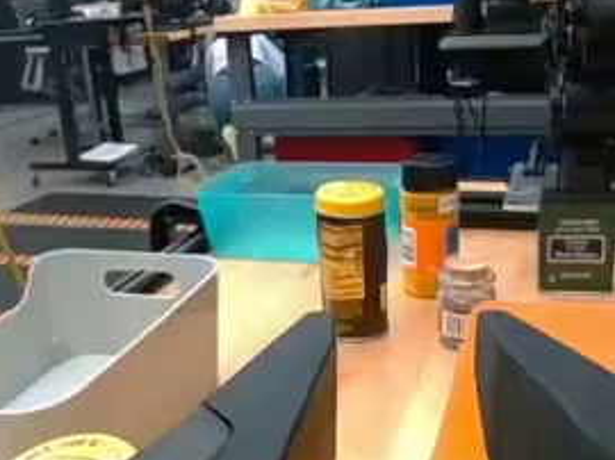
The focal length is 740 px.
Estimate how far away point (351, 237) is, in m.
0.512
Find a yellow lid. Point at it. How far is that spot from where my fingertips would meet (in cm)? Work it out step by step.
Where the fingertips would meet: pixel (400, 355), depth ≈ 11.0 cm
Yellow lid: pixel (349, 199), depth ≈ 51.0 cm
Forward = object depth - fingertip depth = 51.0 - 11.0 = 40.0 cm
Right of the fingertips ≈ 0.2 cm
Down from the fingertips ≈ -3.7 cm
Distance = sqrt(forward^2 + right^2 + down^2) = sqrt(40.0^2 + 0.2^2 + (-3.7)^2) = 40.2 cm
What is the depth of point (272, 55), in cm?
269.0
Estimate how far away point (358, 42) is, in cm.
260.5
